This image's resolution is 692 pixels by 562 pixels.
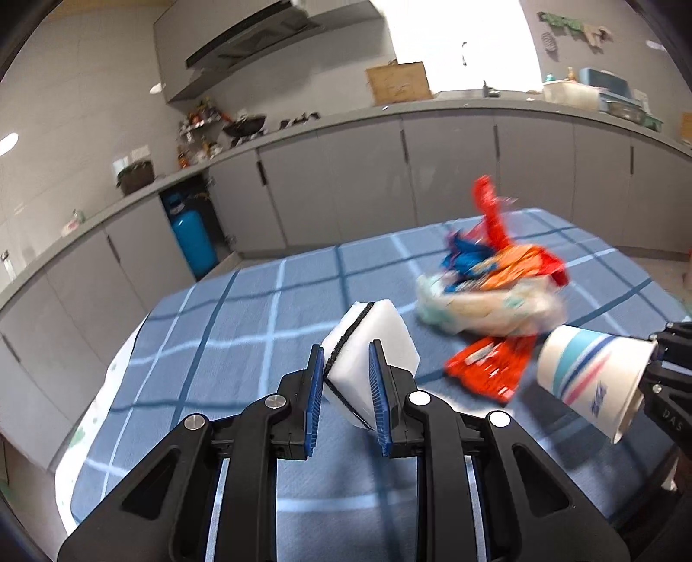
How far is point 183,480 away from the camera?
41 millimetres

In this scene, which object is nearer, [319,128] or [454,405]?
[454,405]

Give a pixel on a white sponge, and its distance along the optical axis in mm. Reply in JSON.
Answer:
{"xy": [386, 331], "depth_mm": 138}

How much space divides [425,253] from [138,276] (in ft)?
4.61

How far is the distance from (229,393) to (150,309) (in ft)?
4.30

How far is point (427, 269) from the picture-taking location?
1.218 feet

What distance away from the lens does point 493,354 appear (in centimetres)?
21.0

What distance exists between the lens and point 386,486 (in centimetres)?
15.4

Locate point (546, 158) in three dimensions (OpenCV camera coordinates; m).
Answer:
(0.929, -0.570, 0.850)

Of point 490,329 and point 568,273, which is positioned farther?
point 568,273

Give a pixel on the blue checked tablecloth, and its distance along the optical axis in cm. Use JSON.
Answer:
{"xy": [242, 328], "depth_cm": 35.4}

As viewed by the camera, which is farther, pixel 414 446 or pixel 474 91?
pixel 474 91

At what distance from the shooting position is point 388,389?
0.08 meters

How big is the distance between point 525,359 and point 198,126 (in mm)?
2434

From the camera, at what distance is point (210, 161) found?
4.772 feet

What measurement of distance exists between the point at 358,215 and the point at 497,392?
1.29 metres

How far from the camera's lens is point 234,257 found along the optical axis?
1.84 m

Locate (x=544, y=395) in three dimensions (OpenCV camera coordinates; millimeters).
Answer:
(179, 99, 172)

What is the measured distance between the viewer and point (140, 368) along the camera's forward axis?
321 millimetres
